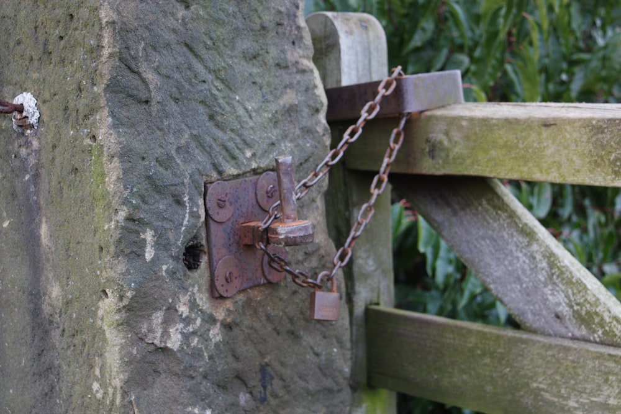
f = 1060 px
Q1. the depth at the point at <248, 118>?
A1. Estimated at 1.091 metres.

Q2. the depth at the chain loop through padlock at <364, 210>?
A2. Estimated at 1.150 metres.

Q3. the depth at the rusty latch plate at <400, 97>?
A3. Estimated at 1.199 metres.

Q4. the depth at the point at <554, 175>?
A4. Estimated at 1.109 metres.

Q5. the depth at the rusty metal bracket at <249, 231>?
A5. Estimated at 1.092 metres.

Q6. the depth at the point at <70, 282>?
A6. Estimated at 1.030 metres.

